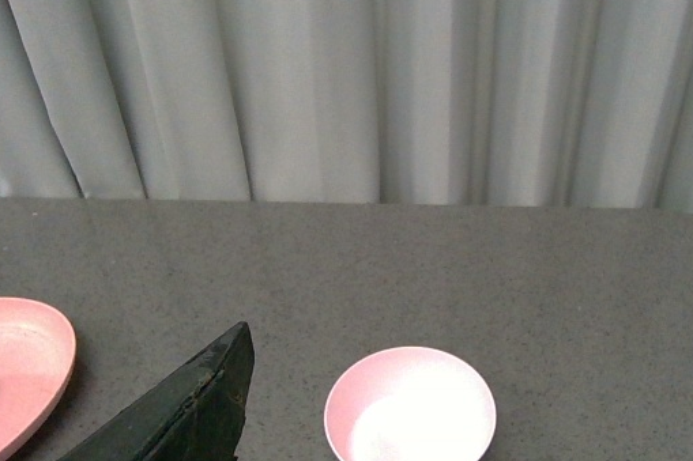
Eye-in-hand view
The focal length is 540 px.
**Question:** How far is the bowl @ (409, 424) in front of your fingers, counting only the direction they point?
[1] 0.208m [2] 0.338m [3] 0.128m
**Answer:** 1

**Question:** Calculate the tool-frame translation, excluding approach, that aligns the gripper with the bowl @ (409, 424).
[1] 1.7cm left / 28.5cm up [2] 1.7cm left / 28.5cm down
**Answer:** 2

